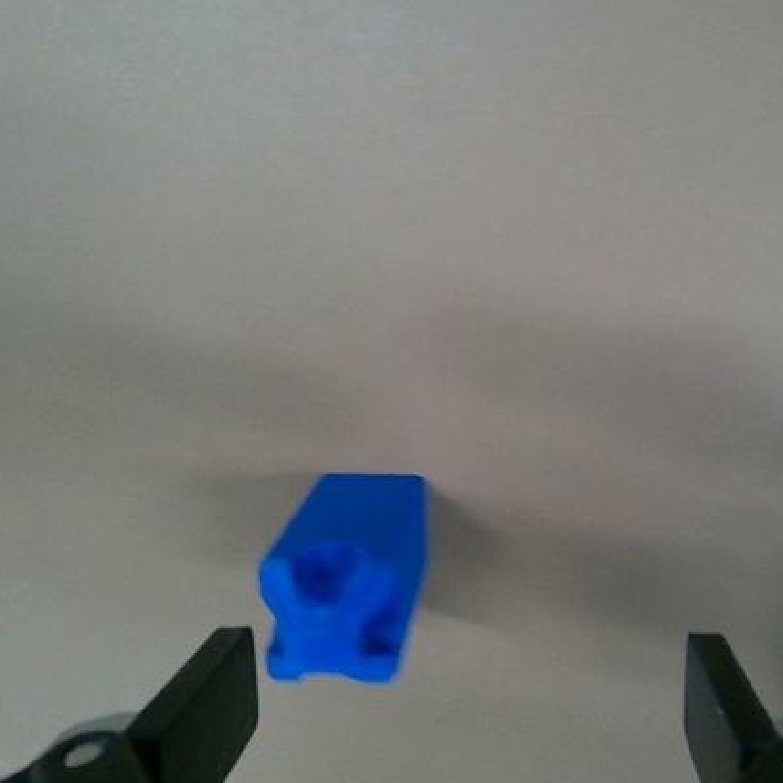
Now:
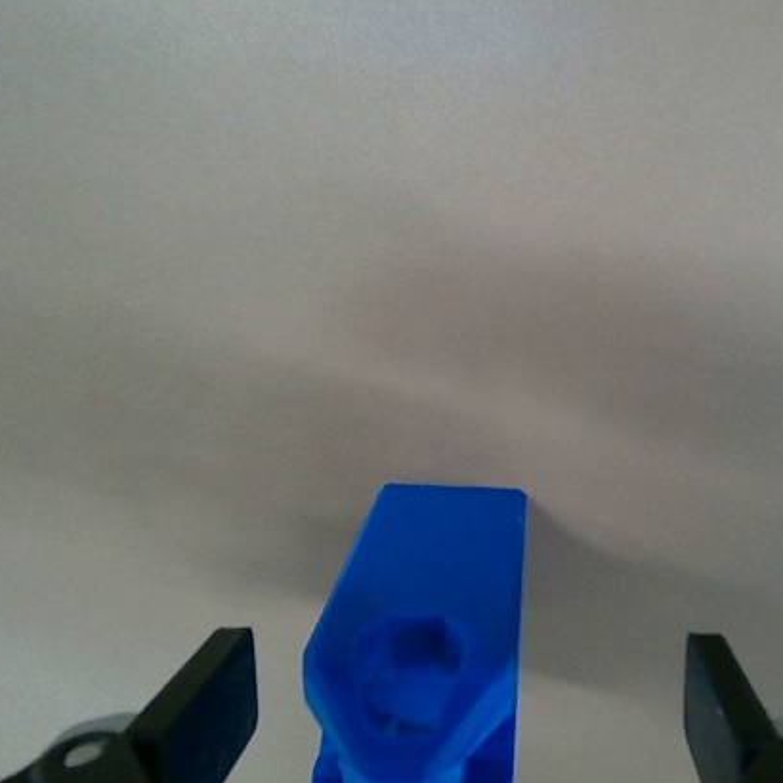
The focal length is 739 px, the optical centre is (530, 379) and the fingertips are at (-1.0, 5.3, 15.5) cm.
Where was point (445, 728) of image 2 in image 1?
[353, 606]
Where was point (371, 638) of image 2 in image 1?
[307, 558]
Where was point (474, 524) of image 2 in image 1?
[387, 500]
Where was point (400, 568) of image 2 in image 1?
[329, 521]
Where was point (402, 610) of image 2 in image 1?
[326, 543]
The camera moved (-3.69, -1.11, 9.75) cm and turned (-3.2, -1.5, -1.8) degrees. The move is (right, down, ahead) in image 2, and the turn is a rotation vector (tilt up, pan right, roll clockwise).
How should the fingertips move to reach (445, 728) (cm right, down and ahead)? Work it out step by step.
Same point in image 1: (353, 606)
Lens distortion: small
Corrected for the turn = (353, 606) rotated by (3.2, 1.5, 1.8) degrees = (370, 555)
Disparity in y = 555 - 728 = -173 px
Pixels from centre = 555 - 379 = 176 px
Depth = (focal length × move down - pixels from centre × move ahead) / disparity = (739 × (-1.11) - 176 × 9.75) / (-173) = (-820.29 - 1716) / (-173) = -2536.29 / (-173) = 14.7 cm
Right of the camera = (x - centre x) × depth / focal length = (445 - 530) × 14.7 / 739 = -1.7 cm
Down from the camera = (y - centre y) × depth / focal length = (728 - 379) × 14.7 / 739 = 6.9 cm
From the fingertips = (right, down, depth) - fingertips = (-1.7, 6.9, 14.7) - (-1.0, 5.3, 15.5) = (-0.7, 1.6, -0.8) cm
Between the fingers? maybe
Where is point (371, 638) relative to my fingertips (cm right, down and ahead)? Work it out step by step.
Same point in image 1: (307, 558)
Lens distortion: small
Corrected for the turn = (307, 558) rotated by (3.2, 1.5, 1.8) degrees = (326, 507)
Disparity in y = 507 - 638 = -131 px
Pixels from centre = 507 - 379 = 128 px
Depth = (focal length × move down - pixels from centre × move ahead) / disparity = (739 × (-1.11) - 128 × 9.75) / (-131) = (-820.29 - 1248) / (-131) = -2068.29 / (-131) = 15.8 cm
Right of the camera = (x - centre x) × depth / focal length = (371 - 530) × 15.8 / 739 = -3.4 cm
Down from the camera = (y - centre y) × depth / focal length = (638 - 379) × 15.8 / 739 = 5.5 cm
From the fingertips = (right, down, depth) - fingertips = (-3.4, 5.5, 15.8) - (-1.0, 5.3, 15.5) = (-2.4, 0.2, 0.3) cm
Between the fingers? maybe
